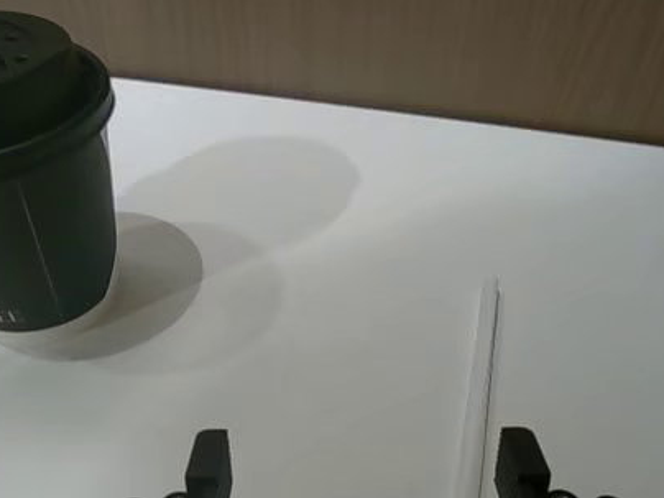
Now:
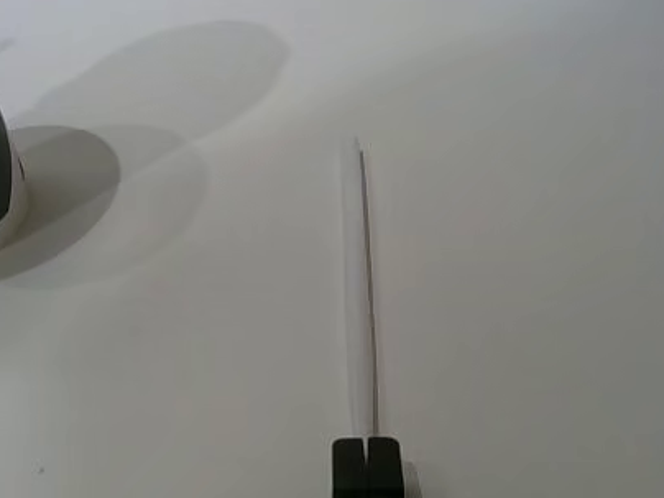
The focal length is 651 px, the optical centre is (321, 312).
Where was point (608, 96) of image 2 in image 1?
[643, 263]
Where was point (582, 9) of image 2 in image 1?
[622, 175]
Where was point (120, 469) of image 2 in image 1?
out of view
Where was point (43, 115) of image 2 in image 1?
[132, 202]
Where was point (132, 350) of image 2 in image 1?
hidden
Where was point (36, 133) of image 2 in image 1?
[126, 220]
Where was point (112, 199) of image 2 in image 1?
[195, 296]
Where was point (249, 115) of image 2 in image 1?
[321, 232]
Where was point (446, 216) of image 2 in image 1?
[496, 358]
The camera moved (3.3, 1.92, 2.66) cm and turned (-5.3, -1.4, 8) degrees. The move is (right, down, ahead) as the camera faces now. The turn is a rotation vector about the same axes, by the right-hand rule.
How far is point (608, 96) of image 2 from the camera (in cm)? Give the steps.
Same point in image 1: (643, 263)
Lens distortion: small
Corrected for the turn = (643, 263) rotated by (5.3, 1.4, -8) degrees = (653, 154)
Disparity in y = 154 − 96 = 58 px
Pixels from centre = 154 − 312 = -158 px
Depth = (focal length × move down − pixels from centre × move ahead) / disparity = (651 × 1.92 − (-158) × 2.66) / 58 = (1249.92 − (-420.28)) / 58 = 1670.2 / 58 = 28.8 cm
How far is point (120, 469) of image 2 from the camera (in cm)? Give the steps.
Same point in image 1: out of view, so can't triangulate
Estimated depth ≈ 18.4 cm
